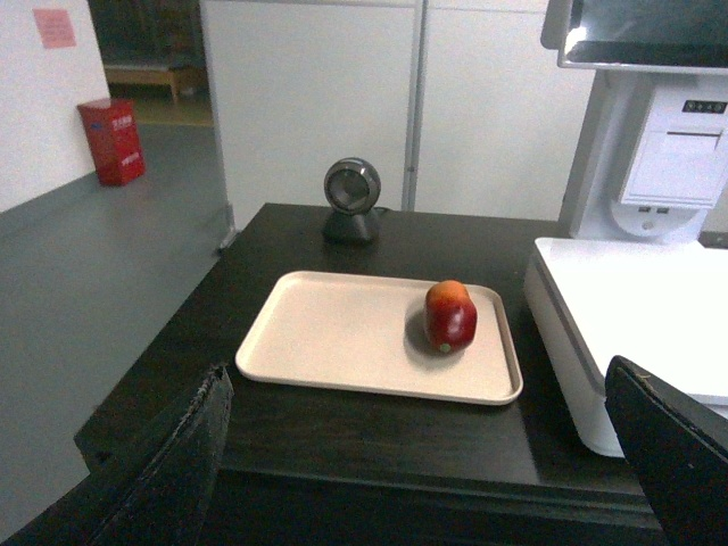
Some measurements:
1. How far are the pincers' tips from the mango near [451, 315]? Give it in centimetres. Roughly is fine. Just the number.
40
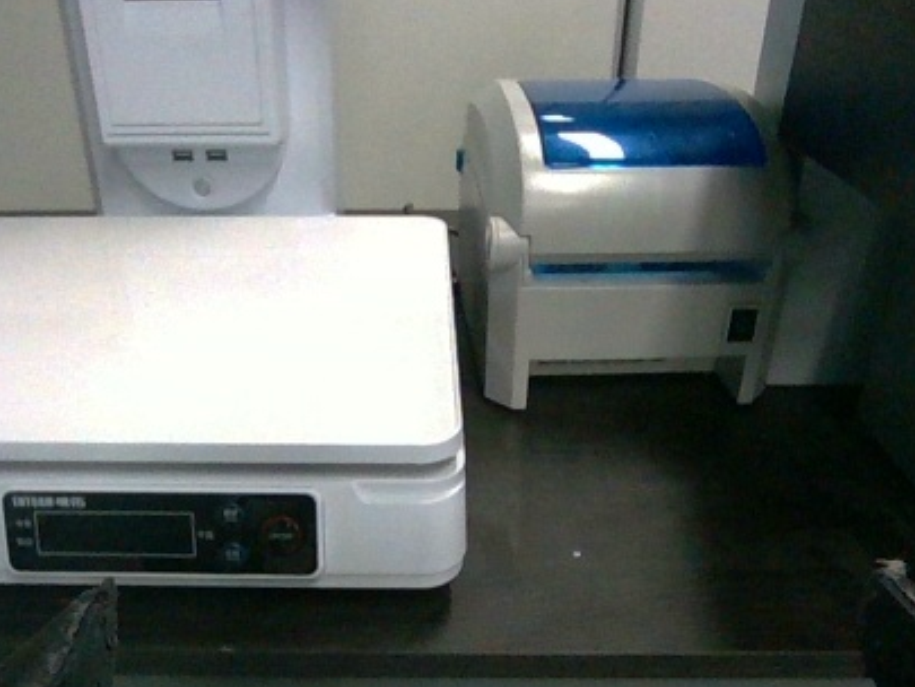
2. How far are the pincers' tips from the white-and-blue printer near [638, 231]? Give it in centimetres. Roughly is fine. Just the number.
44
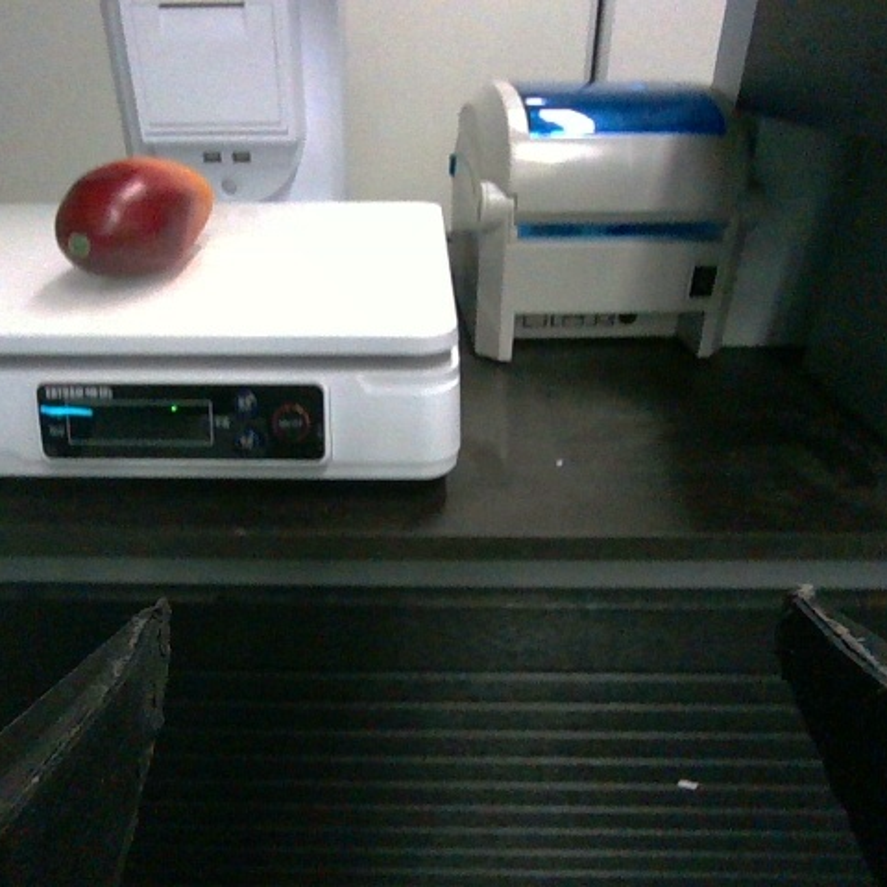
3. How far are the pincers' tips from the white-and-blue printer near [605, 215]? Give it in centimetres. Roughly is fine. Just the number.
42
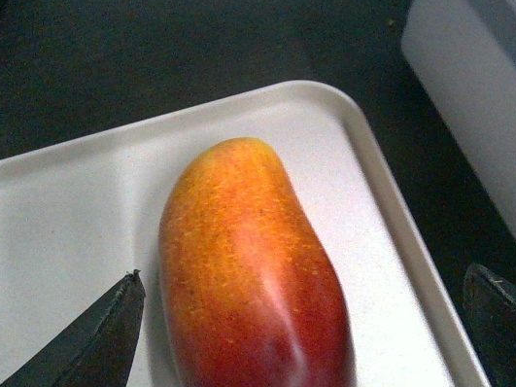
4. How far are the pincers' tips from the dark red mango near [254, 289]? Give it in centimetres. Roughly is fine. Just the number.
2
